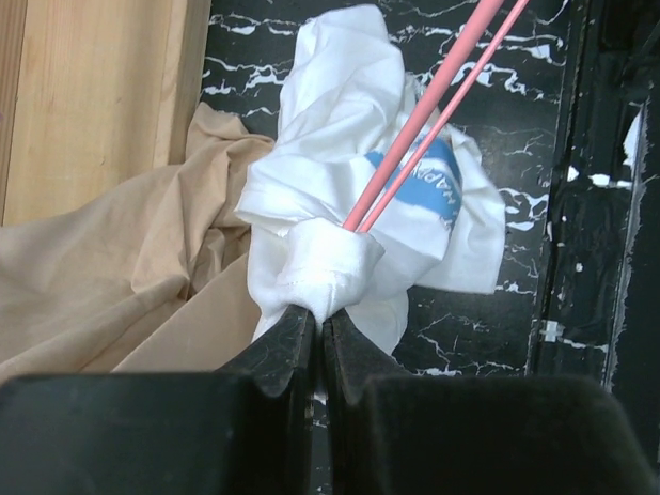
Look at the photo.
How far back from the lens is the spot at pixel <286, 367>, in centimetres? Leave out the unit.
8.1

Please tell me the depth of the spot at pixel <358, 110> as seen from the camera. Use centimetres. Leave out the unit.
34.4

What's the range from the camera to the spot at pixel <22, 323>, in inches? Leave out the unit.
9.3

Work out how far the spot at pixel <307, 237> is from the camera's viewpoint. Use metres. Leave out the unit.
0.123

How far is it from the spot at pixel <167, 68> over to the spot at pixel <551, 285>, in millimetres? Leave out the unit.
444

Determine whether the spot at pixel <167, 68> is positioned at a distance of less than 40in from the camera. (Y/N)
Y

